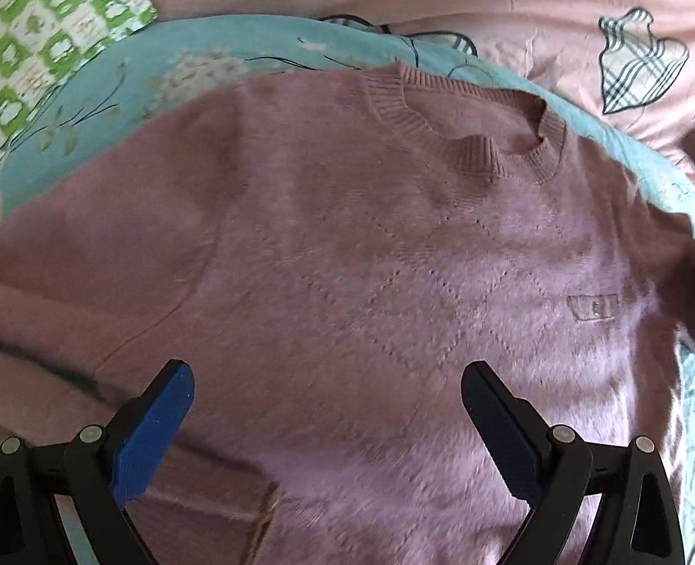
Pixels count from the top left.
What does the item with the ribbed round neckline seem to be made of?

It seems to be made of a soft knitted fabric.

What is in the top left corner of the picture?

It is a piece of green and white patterned fabric.

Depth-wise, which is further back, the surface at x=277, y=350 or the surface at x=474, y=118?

the surface at x=474, y=118

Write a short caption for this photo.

Robot gripper over a mauve sweater on a bed

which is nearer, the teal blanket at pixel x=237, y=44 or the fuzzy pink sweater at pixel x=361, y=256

the fuzzy pink sweater

